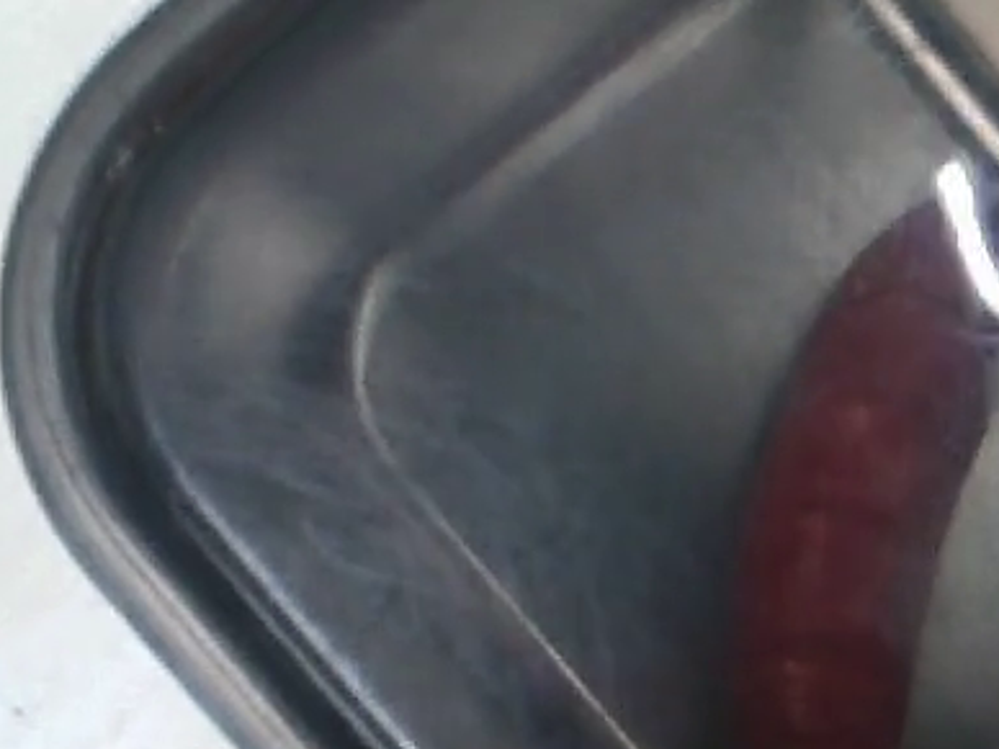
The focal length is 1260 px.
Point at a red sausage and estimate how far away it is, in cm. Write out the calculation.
Pixel: (879, 431)
Edge pixels: (758, 486), (942, 536)
Size in pixels = √((942 − 758)² + (536 − 486)²) = 191 px
True size ≈ 2.6 cm
Depth = focal length × true size ÷ size in pixels = 1260 × 2.6 ÷ 191 = 17.2 cm
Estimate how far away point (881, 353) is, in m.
0.168
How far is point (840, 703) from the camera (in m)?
0.165
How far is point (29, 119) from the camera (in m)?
0.186
